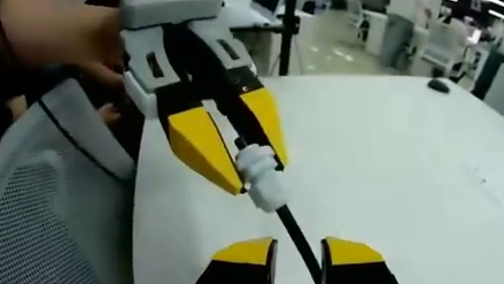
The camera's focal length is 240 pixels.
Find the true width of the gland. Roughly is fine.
A grasp on the gland requires a jaw opening of about 18 mm.
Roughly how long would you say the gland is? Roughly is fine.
The overall length of the gland works out to 34 mm.
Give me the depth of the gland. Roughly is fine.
The estimated depth of the gland from the camera is 111 mm.
